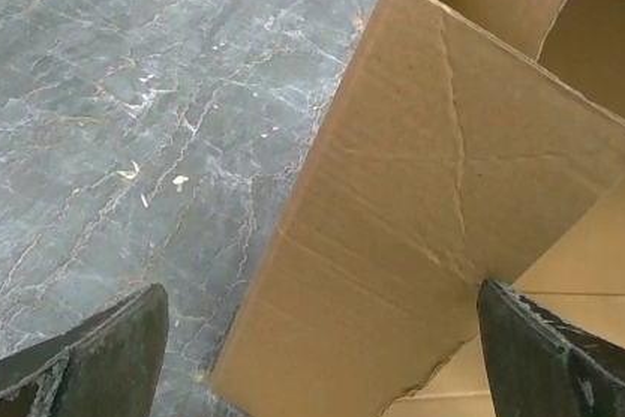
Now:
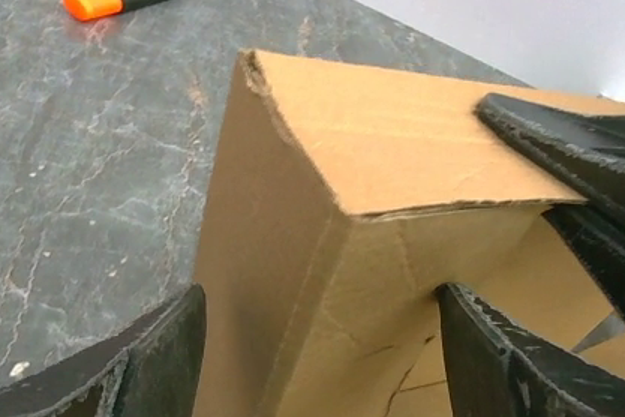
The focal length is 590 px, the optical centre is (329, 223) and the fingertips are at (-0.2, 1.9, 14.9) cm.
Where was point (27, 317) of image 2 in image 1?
[192, 146]
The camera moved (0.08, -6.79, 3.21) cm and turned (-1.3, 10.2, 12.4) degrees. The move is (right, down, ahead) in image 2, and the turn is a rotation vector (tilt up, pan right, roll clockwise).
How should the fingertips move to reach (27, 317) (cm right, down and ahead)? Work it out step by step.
In image 1: (192, 146)
Lens distortion: small
With the camera's turn undone = (192, 146) rotated by (1.3, -10.2, -12.4) degrees = (59, 172)
Disparity in y = 172 - 317 = -145 px
Pixels from centre = 172 - 223 = -51 px
Depth = (focal length * move down - pixels from centre * move ahead) / disparity = (590 * (-6.79) - (-51) * 3.21) / (-145) = (-4006.1 - (-163.71)) / (-145) = -3842.39 / (-145) = 26.5 cm
Right of the camera = (x - centre x) * depth / focal length = (27 - 329) * 26.5 / 590 = -13.6 cm
Down from the camera = (y - centre y) * depth / focal length = (317 - 223) * 26.5 / 590 = 4.2 cm
From the fingertips = (right, down, depth) - fingertips = (-13.6, 4.2, 26.5) - (-0.2, 1.9, 14.9) = (-13.4, 2.3, 11.6) cm
Between the fingers? no
